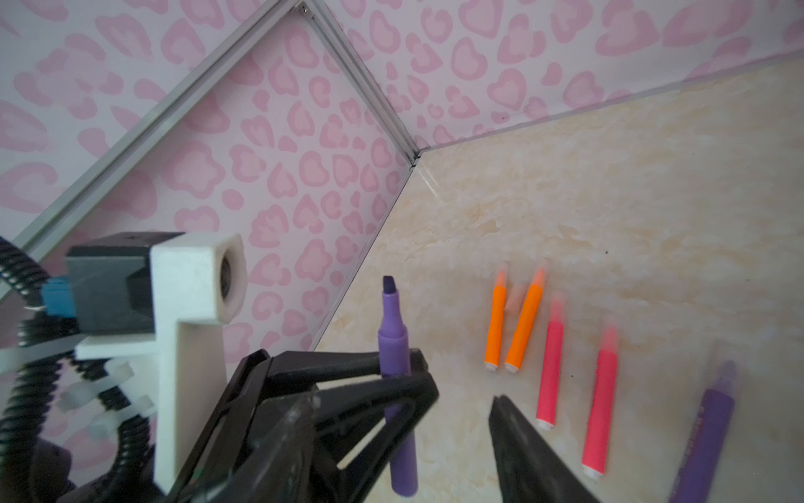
Consider two claims. First: the orange pen seen at (x=515, y=357) is farther from the lens than the purple pen seen at (x=710, y=426). Second: the purple pen seen at (x=710, y=426) is farther from the lens than the orange pen seen at (x=515, y=357). Which one is correct, the first claim or the second claim? Answer: the first claim
Of the gripper's right or left sides in the wrist camera view, which one lacks the orange pen seen at (x=515, y=357)? Answer: left
